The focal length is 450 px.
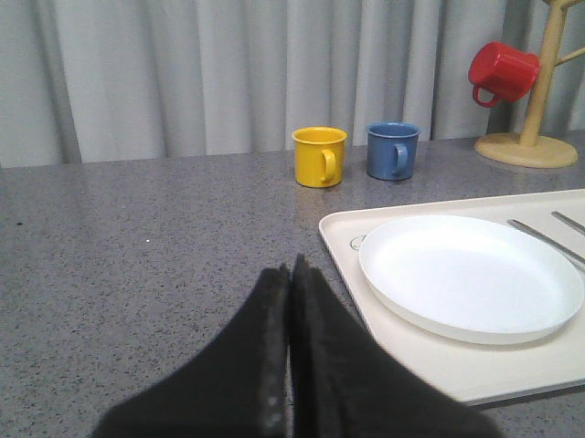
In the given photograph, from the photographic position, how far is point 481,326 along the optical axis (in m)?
0.359

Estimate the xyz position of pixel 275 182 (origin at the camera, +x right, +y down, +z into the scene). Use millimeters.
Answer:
(-26, -25, 656)

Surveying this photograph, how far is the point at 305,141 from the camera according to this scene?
60.8 centimetres

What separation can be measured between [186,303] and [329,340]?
1.098 feet

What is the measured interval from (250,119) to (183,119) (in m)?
0.114

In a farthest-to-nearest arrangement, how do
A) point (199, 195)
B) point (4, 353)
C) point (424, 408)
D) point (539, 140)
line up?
point (539, 140), point (199, 195), point (4, 353), point (424, 408)

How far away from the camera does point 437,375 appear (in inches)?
12.44

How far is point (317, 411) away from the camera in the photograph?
0.231 ft

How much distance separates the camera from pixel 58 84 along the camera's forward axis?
28.03 inches

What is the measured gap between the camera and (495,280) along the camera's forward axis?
0.416 metres

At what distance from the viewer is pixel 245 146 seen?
0.782 m

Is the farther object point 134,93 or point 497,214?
point 134,93

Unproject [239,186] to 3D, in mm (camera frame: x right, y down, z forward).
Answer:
(-78, -17, 640)

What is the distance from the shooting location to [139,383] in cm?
31.4

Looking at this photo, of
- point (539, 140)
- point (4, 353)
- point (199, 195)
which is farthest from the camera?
point (539, 140)

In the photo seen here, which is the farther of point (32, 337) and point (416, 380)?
point (32, 337)

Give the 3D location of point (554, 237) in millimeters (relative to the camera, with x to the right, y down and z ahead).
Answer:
(282, 42, 489)

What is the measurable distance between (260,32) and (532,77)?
1.358 feet

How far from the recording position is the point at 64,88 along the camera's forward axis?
714 millimetres

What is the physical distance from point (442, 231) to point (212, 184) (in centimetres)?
32.6

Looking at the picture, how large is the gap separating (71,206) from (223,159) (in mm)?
252

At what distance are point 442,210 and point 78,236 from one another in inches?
16.84
